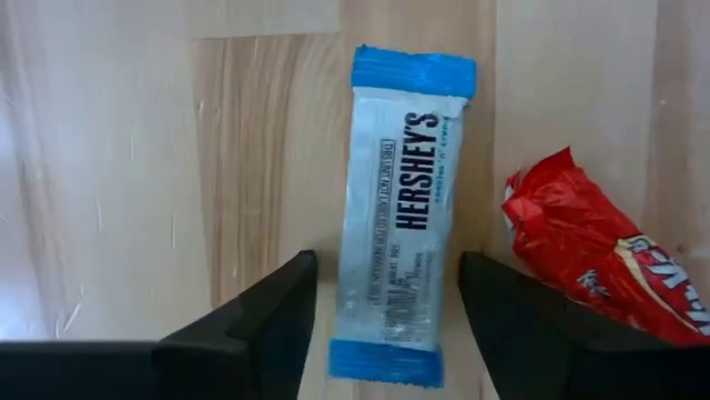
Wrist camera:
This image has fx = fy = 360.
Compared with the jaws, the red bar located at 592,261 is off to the right.
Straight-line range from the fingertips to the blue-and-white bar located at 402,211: 2.5 centimeters.
